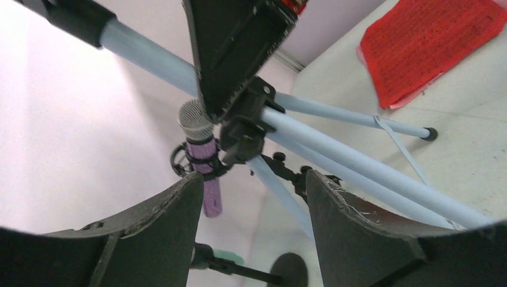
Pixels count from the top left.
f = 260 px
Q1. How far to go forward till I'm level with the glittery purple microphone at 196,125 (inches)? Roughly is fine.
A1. 6 in

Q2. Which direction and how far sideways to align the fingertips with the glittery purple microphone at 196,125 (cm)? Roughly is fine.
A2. Left: 7 cm

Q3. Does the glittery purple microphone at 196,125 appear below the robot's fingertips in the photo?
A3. No

